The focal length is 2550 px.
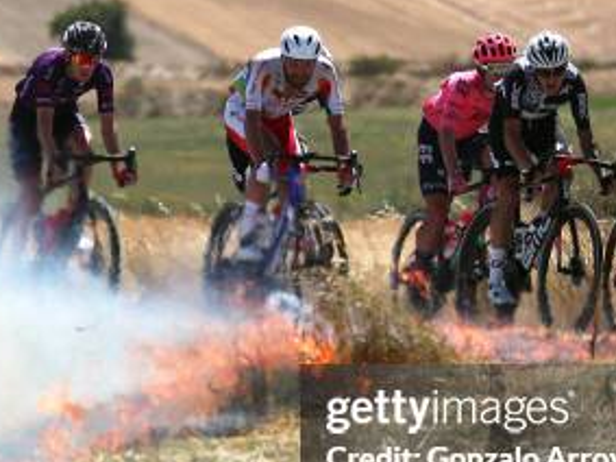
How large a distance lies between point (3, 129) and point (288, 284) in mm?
16299

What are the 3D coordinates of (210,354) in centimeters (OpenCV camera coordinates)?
(-59, 74, 1522)

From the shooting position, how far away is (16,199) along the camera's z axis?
64.4ft

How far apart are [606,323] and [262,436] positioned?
13.8 feet

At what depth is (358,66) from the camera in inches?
2820

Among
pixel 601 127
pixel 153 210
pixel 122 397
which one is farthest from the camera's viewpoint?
pixel 601 127

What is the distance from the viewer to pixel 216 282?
17.5 metres

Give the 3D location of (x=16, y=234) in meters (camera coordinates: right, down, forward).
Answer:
(-2.23, 0.02, 19.43)

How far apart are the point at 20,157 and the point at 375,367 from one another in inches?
243

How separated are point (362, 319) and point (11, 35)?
5134 centimetres

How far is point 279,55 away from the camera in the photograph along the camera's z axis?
1723cm

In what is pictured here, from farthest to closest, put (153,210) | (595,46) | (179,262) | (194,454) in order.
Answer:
(595,46) > (153,210) > (179,262) > (194,454)

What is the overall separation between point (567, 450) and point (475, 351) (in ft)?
8.48

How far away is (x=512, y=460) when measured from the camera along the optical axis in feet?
41.1

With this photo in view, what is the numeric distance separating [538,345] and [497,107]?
1.98m

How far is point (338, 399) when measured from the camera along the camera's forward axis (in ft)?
44.1

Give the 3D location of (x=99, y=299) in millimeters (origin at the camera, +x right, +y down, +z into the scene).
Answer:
(-1496, 491, 18192)

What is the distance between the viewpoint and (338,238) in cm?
1714

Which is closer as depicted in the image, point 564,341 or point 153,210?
point 564,341

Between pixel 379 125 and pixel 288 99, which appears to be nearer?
pixel 288 99

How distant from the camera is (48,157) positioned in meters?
18.7

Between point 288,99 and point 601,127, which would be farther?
point 601,127

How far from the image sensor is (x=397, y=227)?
2781 centimetres
